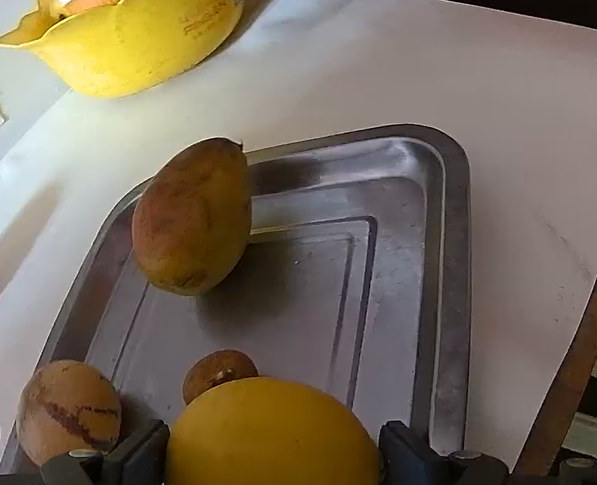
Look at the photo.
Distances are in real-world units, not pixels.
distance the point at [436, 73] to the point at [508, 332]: 0.175 m.
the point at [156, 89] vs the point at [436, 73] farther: The point at [156, 89].
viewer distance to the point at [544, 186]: 0.216 m.
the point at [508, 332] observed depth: 0.177 m.
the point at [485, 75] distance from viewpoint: 0.276 m.
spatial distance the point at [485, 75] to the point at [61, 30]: 0.270 m.
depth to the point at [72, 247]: 0.300 m.
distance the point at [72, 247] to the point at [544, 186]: 0.266 m.
